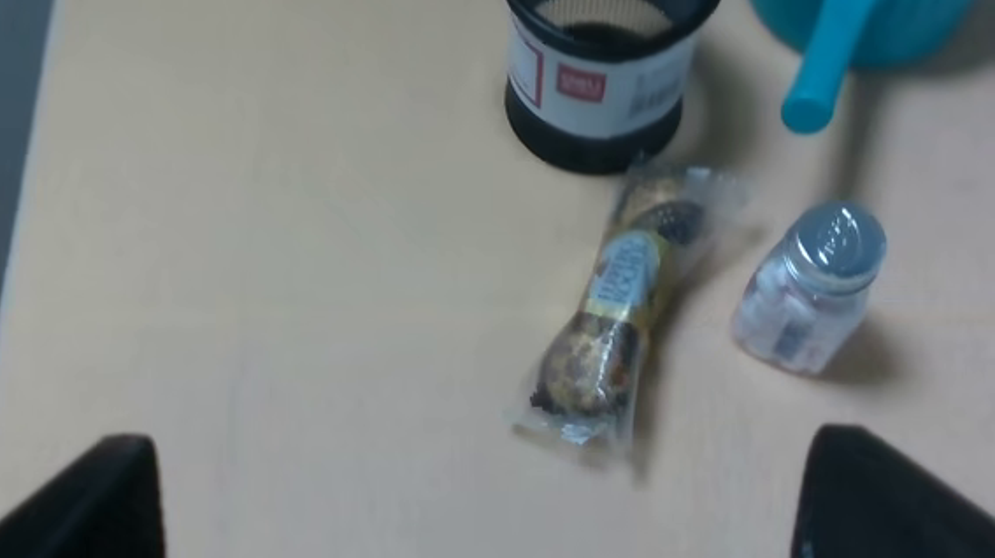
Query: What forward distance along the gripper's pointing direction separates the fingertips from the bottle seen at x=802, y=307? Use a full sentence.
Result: Moving straight along its axis, the tool tip reaches the level of the bottle seen at x=802, y=307 after 243 millimetres.
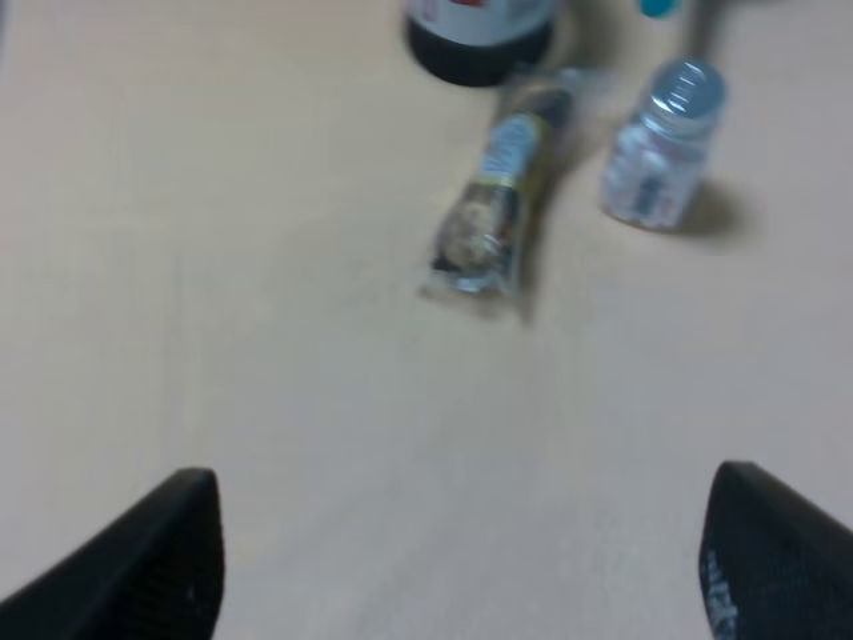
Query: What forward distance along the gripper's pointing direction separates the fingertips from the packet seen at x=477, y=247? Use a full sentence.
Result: Moving straight along its axis, the tool tip reaches the level of the packet seen at x=477, y=247 after 239 millimetres.
